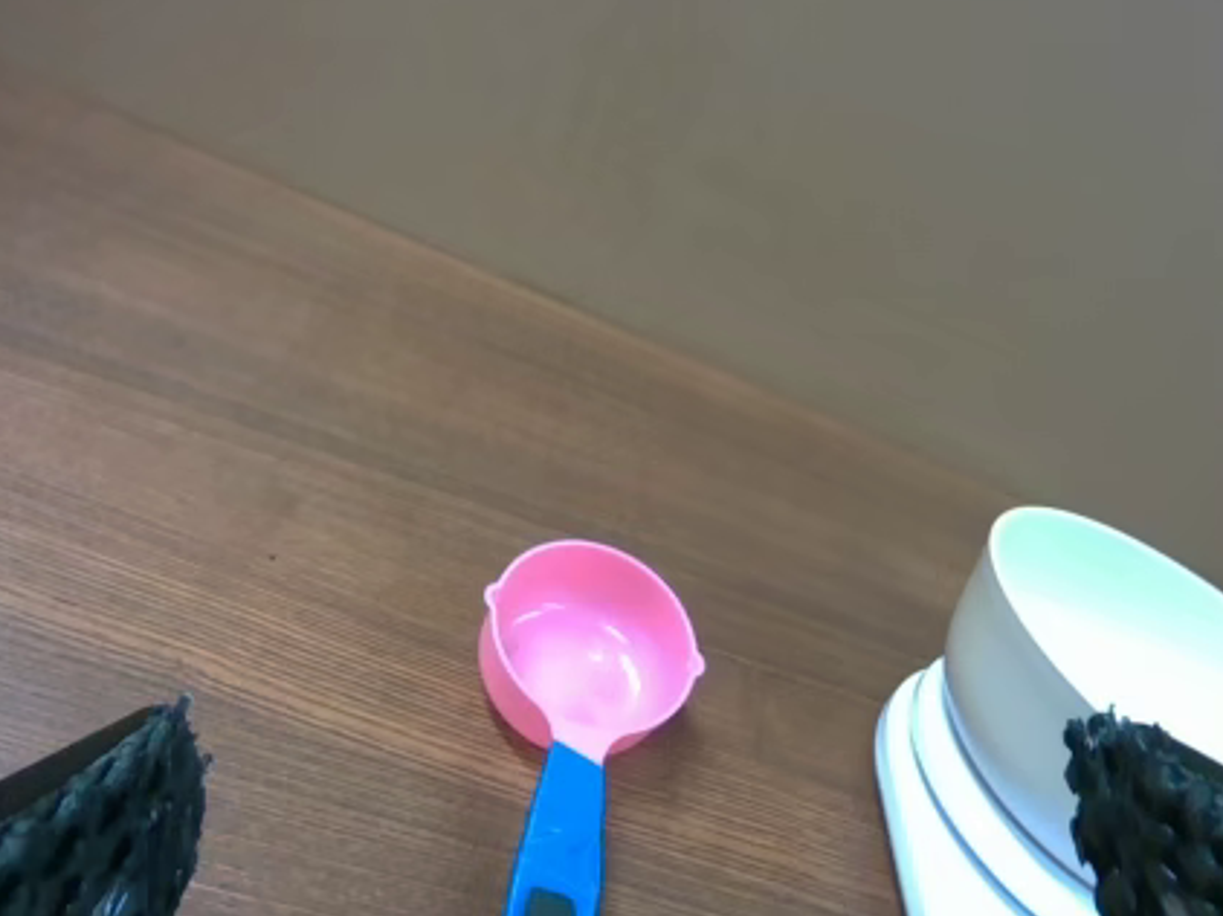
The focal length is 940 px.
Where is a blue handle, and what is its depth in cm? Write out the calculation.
Position in the image: (552, 905)
Opposite edges: (521, 845), (601, 855)
Size in pixels = sqrt((601 - 521)^2 + (855 - 845)^2) = 81 px
Real size ≈ 2.3 cm
Distance = focal length * real size / size in pixels = 940 * 2.3 / 81 = 26.7 cm
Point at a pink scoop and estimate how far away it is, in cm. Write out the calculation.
Position in the image: (589, 659)
Opposite edges: (507, 572), (658, 724)
Size in pixels = sqrt((658 - 507)^2 + (724 - 572)^2) = 214 px
Real size ≈ 7.2 cm
Distance = focal length * real size / size in pixels = 940 * 7.2 / 214 = 31.6 cm
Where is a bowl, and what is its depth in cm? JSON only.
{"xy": [1094, 630], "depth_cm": 40.4}
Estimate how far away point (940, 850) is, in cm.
32.5
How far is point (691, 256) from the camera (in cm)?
61.1
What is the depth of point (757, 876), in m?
0.308
